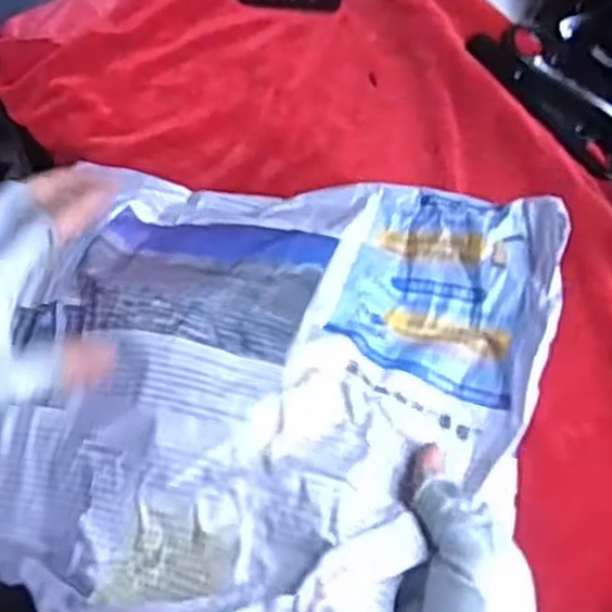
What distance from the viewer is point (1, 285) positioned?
13.76 inches

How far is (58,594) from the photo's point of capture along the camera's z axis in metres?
0.391

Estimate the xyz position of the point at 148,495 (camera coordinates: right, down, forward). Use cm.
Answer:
(-7.4, 8.6, 40.1)

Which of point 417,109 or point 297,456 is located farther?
point 417,109

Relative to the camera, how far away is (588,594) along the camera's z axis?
21.07 inches

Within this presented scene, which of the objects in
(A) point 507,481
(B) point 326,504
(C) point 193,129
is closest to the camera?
(B) point 326,504

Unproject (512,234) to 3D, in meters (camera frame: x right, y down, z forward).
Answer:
(0.112, -0.040, 0.469)

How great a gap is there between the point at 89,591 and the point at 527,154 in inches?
16.46

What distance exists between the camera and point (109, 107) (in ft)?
1.946

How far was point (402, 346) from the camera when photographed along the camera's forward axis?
1.475ft

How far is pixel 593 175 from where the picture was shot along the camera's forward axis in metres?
0.612

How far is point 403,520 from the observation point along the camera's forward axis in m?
0.395

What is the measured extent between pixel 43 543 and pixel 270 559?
133 mm

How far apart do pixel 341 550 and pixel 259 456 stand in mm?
55

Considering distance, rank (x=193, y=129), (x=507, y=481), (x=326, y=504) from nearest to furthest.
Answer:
(x=326, y=504) < (x=507, y=481) < (x=193, y=129)

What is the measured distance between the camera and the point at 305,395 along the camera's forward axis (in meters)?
0.413

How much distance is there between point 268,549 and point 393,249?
191 mm

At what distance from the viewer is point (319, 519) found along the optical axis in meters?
0.374

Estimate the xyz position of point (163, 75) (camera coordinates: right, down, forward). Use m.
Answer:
(-0.107, -0.173, 0.608)

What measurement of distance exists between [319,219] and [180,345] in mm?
126

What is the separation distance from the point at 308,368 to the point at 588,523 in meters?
0.234

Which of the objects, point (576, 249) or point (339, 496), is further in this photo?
point (576, 249)
